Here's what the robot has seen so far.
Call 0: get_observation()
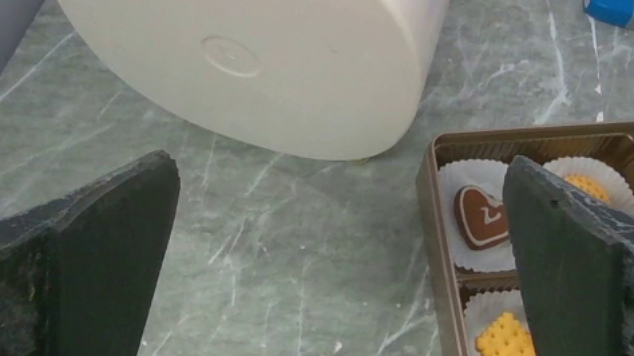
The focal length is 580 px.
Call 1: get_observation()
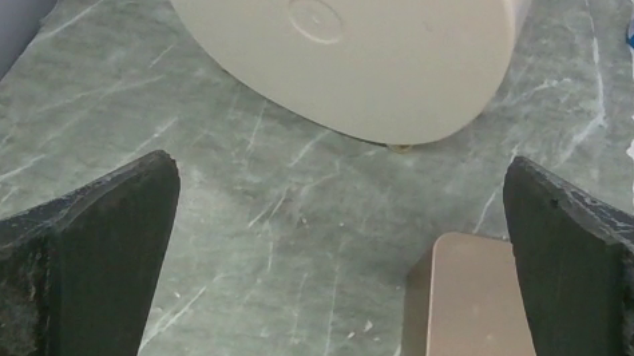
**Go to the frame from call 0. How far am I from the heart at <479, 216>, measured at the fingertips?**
Roughly 296 mm.

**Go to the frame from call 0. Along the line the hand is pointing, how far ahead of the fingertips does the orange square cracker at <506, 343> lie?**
About 30 mm.

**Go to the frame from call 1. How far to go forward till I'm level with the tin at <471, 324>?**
Roughly 26 mm ahead of the tips.

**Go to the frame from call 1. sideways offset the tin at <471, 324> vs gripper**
69 mm to the right, roughly.

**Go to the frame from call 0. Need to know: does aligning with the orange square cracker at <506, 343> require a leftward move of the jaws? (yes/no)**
no

